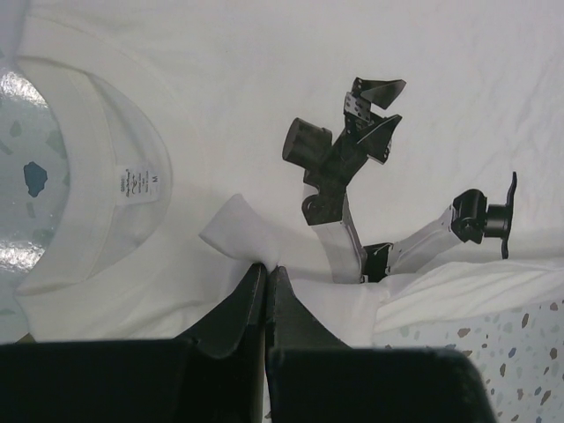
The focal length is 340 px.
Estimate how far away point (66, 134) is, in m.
0.218
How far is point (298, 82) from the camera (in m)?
0.276
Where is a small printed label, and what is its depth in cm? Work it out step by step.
Pixel: (139, 182)
Edges: (137, 164), (137, 203)
Size in pixels = 203 - 164 = 39 px
True size ~ 2.7 cm
Depth = focal length * true size / size in pixels = 340 * 2.7 / 39 = 23.5 cm
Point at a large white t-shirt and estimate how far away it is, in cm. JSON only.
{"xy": [218, 74], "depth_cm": 25.0}
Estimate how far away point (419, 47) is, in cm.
31.7
